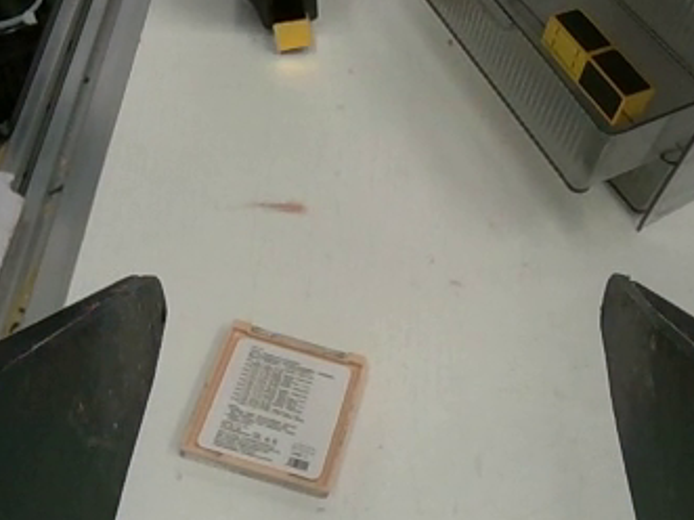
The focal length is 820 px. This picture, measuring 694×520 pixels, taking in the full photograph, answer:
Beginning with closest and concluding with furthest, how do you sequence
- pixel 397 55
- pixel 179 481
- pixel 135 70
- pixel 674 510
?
pixel 674 510 < pixel 179 481 < pixel 135 70 < pixel 397 55

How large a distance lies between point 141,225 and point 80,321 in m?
0.348

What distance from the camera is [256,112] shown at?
51.5 cm

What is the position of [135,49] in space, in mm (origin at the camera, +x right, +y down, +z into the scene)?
(-137, -138, 539)

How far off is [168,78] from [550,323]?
0.280 meters

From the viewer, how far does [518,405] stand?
42.1 centimetres

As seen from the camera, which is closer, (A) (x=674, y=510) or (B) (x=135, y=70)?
(A) (x=674, y=510)

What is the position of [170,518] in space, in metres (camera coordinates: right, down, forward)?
(-0.077, 0.113, 0.375)

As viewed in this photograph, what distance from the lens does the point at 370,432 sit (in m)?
0.405

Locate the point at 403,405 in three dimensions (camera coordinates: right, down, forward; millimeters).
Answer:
(29, 72, 415)

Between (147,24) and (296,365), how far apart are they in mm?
272

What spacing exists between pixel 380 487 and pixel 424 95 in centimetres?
26.3

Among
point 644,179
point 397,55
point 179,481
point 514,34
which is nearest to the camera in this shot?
point 179,481

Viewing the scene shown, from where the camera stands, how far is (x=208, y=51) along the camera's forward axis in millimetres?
540

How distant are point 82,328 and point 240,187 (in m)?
0.364

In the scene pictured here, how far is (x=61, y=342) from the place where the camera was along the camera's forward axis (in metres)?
0.114

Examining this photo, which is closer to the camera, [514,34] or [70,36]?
[514,34]

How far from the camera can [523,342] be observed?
1.449 ft

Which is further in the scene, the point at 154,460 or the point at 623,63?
the point at 623,63

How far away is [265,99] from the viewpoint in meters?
0.521

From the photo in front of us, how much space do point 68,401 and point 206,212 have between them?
0.359 m

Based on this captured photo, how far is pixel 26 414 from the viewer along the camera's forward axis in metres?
0.104

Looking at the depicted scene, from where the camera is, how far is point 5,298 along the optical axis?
434mm
